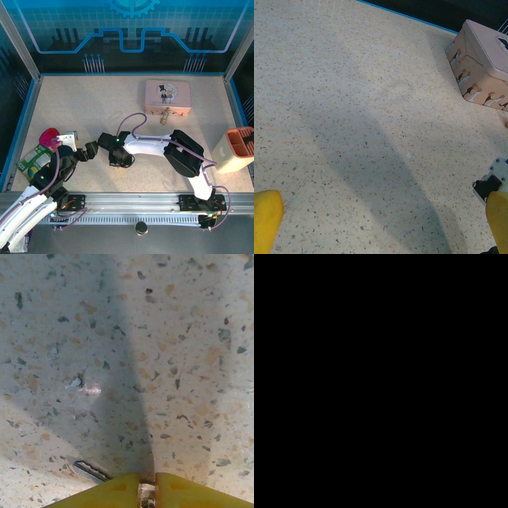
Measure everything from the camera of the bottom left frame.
### how far left-right is the key located at (x=91, y=469) relative to the hand
I need it in centimeters. A rough figure will do. Don't use digits.
left by two centimetres

